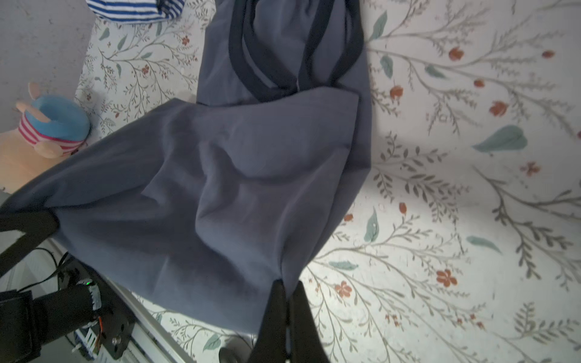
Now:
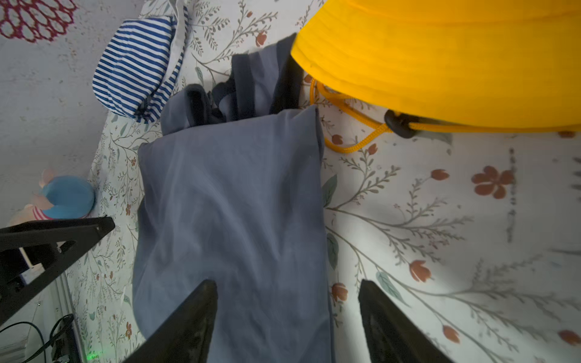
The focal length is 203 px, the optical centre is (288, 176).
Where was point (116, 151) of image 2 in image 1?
[114, 67]
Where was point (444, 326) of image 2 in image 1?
[474, 80]
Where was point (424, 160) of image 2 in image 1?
out of view
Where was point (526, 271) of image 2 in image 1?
[523, 27]
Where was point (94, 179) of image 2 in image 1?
[84, 105]
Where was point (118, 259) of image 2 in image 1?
hidden
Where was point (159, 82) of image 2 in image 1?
out of view
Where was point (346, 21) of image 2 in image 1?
out of view
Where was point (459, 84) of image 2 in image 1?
out of view
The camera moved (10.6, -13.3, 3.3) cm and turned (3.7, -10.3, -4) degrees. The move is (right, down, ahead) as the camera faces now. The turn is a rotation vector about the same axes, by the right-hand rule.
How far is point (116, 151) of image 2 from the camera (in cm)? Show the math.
Same point in image 1: (114, 67)
Lens distortion: small, but non-square pixels can throw off triangulation
Depth by eye ≈ 39.8 cm
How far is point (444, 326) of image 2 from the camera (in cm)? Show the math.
Same point in image 1: (474, 80)
Lens distortion: small, but non-square pixels can throw off triangulation
Depth by eye ≈ 11.3 cm
